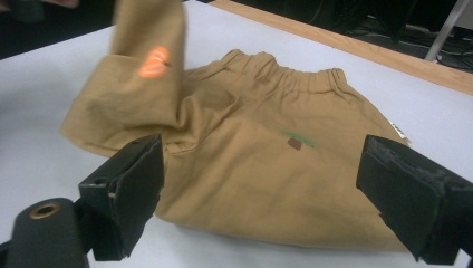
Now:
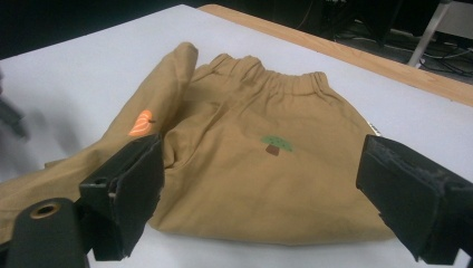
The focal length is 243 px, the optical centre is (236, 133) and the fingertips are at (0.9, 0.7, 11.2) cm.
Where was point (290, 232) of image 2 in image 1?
[306, 234]
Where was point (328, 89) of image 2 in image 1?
[346, 87]
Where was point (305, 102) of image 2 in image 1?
[322, 100]
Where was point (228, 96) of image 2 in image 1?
[241, 94]
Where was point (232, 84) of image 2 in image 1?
[245, 81]
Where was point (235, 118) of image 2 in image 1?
[249, 117]
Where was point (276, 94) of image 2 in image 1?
[291, 92]
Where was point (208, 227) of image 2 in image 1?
[218, 221]
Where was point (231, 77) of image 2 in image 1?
[244, 74]
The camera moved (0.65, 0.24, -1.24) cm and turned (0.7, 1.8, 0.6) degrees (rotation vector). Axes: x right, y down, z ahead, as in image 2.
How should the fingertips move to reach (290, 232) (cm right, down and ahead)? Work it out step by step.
In image 1: (306, 234)
Lens distortion: small
Without the rotation = (306, 234) rotated by (-0.7, -1.8, -0.6) degrees = (299, 236)
Disparity in x = 299 - 290 = 9 px, too small to triangulate
Depth by eye ~ 19.1 cm
Right of the camera = (x - centre x) * depth / focal length = (290 - 236) * 19.1 / 243 = 4.2 cm
Down from the camera = (y - centre y) * depth / focal length = (232 - 133) * 19.1 / 243 = 7.8 cm
Offset = (right, down, depth) - fingertips = (4.2, 7.8, 19.1) - (0.9, 0.7, 11.2) = (3.3, 7.1, 7.9) cm
Would the fingertips close on that exact spot? no
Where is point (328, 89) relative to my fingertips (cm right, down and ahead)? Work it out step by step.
In image 1: (346, 87)
Lens distortion: small
Without the rotation = (346, 87) rotated by (-0.7, -1.8, -0.6) degrees = (336, 90)
Disparity in x = 336 - 328 = 8 px, too small to triangulate
Depth by eye ~ 31.8 cm
Right of the camera = (x - centre x) * depth / focal length = (328 - 236) * 31.8 / 243 = 12.0 cm
Down from the camera = (y - centre y) * depth / focal length = (89 - 133) * 31.8 / 243 = -5.8 cm
Offset = (right, down, depth) - fingertips = (12.0, -5.8, 31.8) - (0.9, 0.7, 11.2) = (11.1, -6.5, 20.6) cm
Would the fingertips close on that exact spot? no
